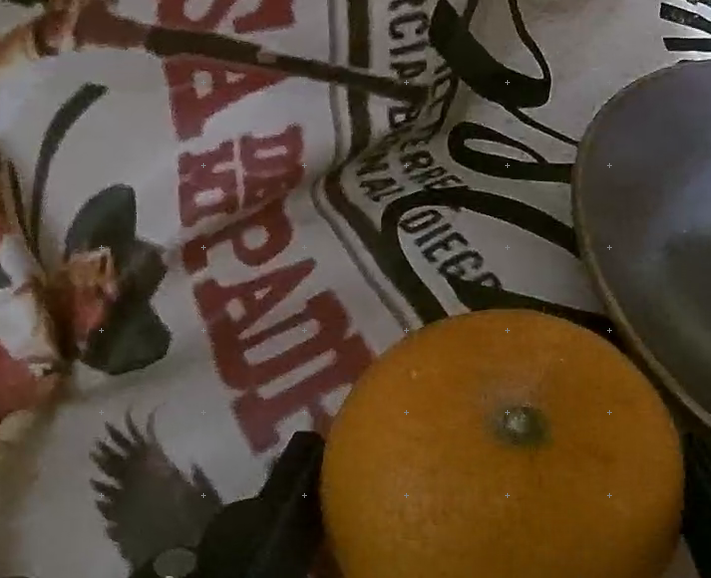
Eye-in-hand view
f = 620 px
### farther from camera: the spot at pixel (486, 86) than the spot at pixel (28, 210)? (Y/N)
Y

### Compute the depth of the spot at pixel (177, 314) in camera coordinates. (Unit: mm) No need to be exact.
approximately 180 mm

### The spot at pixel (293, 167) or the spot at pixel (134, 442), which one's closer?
the spot at pixel (134, 442)

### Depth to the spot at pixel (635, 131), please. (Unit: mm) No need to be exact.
approximately 179 mm

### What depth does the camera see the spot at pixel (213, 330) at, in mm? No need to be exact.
approximately 173 mm

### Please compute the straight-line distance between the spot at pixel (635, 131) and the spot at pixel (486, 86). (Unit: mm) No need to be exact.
approximately 62 mm

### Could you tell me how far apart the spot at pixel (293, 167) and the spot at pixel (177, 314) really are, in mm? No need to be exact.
approximately 56 mm

